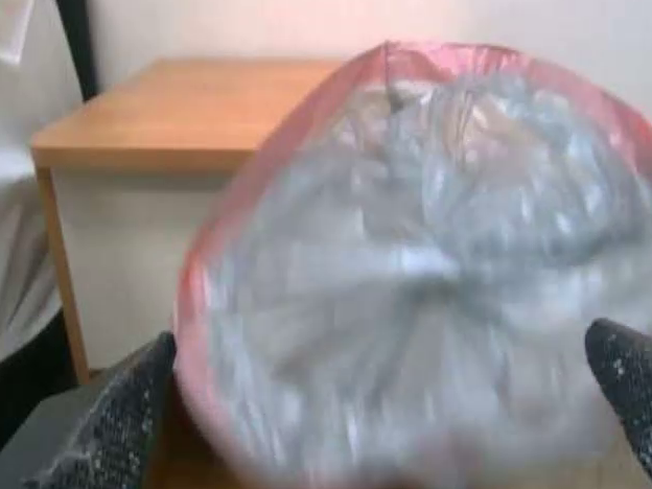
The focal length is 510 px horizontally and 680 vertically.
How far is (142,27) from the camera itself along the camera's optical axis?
0.71 metres

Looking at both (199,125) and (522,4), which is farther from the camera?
(522,4)

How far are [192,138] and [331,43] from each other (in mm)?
342

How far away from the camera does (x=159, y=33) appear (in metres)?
0.72

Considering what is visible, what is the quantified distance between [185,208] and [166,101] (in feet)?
0.39

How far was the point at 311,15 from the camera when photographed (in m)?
0.70

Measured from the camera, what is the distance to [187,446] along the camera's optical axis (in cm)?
71.6

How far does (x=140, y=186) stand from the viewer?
0.43 m

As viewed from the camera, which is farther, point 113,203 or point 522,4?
point 522,4

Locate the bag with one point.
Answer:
(434, 273)

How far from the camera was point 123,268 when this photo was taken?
18.06 inches

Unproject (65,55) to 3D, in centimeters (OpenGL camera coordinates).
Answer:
(-32.2, 17.4, -65.3)

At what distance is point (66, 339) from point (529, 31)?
25.44 inches

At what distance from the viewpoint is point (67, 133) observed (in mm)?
438

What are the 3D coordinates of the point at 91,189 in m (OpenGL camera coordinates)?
(-0.196, 0.034, -0.436)

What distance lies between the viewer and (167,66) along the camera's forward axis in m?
0.67

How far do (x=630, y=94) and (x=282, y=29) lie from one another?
0.49 meters
